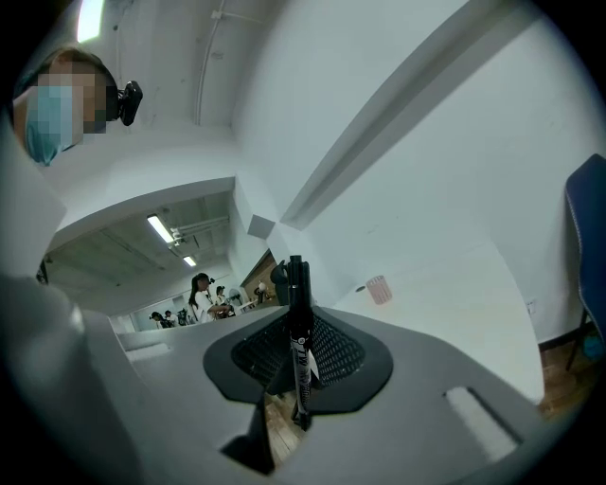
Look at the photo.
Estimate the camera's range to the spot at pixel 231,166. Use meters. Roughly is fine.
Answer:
1.4 m.
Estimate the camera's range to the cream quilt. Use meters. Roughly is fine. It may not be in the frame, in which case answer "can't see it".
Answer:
can't see it
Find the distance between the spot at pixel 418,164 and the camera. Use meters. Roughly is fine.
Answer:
0.5 m.
